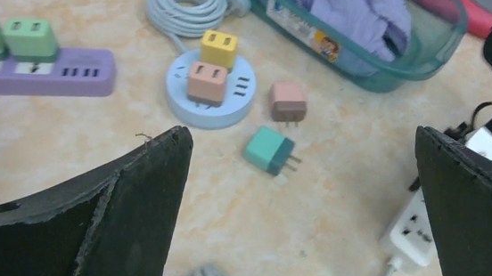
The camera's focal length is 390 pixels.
Suppose the image is cut in two down the middle and only the right piece is saved. Is the purple strip near (x=34, y=69) in the saved piece? -> no
Hauling the loose teal plug near (x=268, y=150) over to the round blue socket near (x=185, y=108), which side of the loose teal plug near (x=268, y=150) is the trailing side, left or right? -> right
If the photo were rotated 90 degrees counterclockwise, would the round blue socket near (x=185, y=108) appear above or below the loose pink plug near (x=287, y=101)? -> below
Put a dot at the midpoint of the purple strip near (x=34, y=69) and the yellow plug near (x=219, y=47): is the purple strip near (x=34, y=69) to the dot's right or left? -> left
